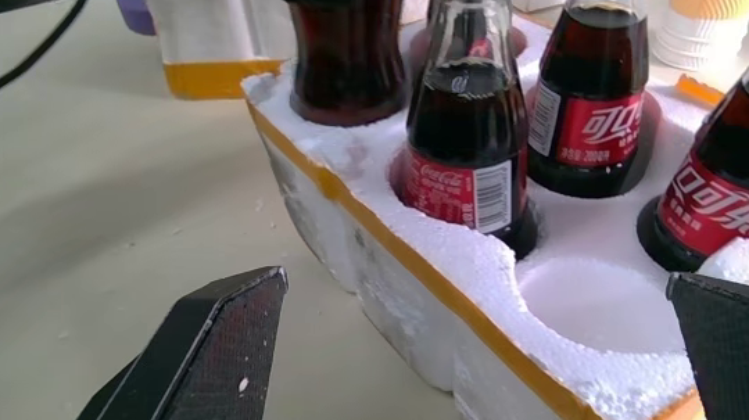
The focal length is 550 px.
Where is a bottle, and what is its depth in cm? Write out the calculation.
Location: (594, 65)
Edge pixels: (545, 52), (647, 64)
Apparent size = sqrt((647 - 545)^2 + (64 - 52)^2) = 103 px
Physical size: about 4.3 cm
Distance = focal length * physical size / apparent size = 550 * 4.3 / 103 = 23.0 cm
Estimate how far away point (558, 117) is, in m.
0.243
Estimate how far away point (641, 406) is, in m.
0.149
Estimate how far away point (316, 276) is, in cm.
32.4
